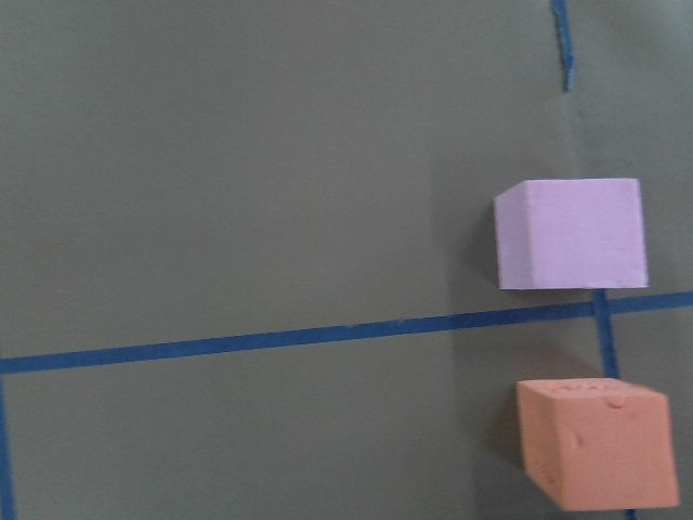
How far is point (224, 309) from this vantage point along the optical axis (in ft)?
1.121

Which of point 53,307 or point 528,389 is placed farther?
point 53,307

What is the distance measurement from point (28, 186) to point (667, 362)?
45.1cm

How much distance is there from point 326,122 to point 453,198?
0.336 ft

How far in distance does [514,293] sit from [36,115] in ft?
1.152

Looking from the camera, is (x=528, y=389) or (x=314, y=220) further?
(x=314, y=220)

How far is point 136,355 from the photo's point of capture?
340 millimetres

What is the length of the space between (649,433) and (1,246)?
41.5cm

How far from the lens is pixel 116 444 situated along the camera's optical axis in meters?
0.337

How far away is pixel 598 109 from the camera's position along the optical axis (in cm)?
35.1

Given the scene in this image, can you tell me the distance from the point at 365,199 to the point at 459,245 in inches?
2.83

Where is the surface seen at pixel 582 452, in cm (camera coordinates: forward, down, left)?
(26.5, 10.0, -12.4)

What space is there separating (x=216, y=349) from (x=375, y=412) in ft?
0.379

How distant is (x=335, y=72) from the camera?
351mm

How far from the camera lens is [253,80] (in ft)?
1.150

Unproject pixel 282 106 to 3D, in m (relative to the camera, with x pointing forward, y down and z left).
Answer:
(0.350, -0.108, 0.045)

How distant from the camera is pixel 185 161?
0.347 metres

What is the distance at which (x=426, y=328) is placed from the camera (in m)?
0.341

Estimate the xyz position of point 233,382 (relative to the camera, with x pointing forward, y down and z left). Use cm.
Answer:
(33.9, 8.1, 7.6)

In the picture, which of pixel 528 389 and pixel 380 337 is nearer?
pixel 528 389

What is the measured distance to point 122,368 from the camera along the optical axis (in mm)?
339
